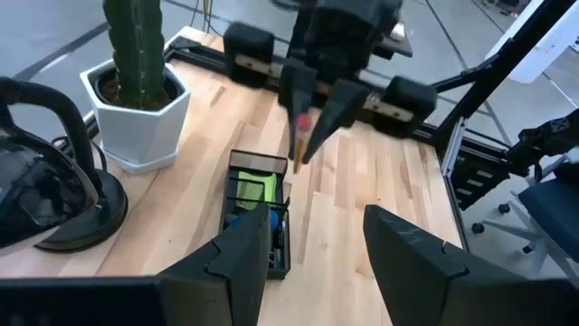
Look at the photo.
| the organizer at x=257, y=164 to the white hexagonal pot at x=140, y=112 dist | 8.5 in. |
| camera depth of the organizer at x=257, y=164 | 21.2 in. |
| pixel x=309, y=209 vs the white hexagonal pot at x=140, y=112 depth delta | 5.7 in. |
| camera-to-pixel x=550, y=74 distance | 165.7 in. |
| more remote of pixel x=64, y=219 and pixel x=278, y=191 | Pixel x=278, y=191. |
